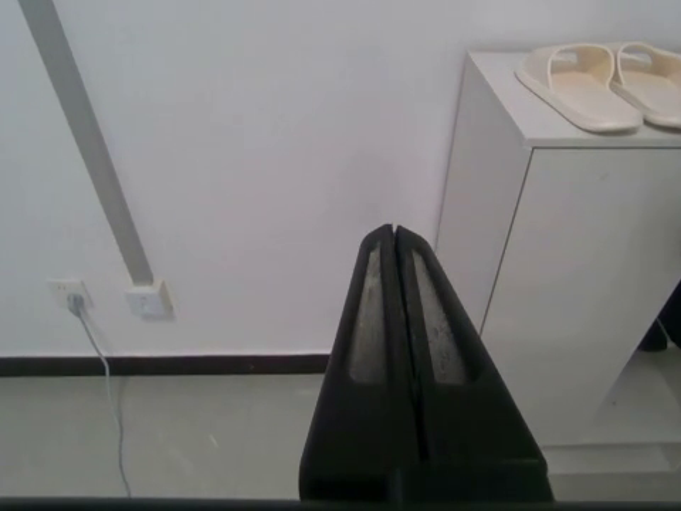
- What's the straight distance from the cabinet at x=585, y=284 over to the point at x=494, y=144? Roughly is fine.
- approx. 0.18 m
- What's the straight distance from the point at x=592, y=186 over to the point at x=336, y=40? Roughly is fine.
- approx. 0.35 m
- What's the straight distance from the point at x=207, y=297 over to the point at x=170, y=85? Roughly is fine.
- approx. 0.36 m
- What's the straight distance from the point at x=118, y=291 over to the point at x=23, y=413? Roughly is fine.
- approx. 0.33 m
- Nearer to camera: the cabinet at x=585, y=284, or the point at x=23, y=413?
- the cabinet at x=585, y=284
